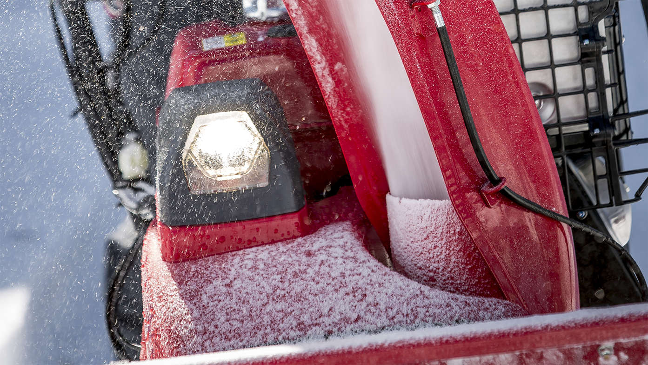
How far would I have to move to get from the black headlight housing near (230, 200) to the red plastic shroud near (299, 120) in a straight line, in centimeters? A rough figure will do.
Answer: 24 cm
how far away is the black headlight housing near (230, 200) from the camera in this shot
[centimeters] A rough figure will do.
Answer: 60 cm
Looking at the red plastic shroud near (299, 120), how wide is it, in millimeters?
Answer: 217 mm
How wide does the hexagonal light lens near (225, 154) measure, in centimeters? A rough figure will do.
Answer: 9 cm
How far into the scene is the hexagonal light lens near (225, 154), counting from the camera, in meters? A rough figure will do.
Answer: 0.60 m
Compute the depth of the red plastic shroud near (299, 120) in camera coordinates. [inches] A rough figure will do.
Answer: 32 in
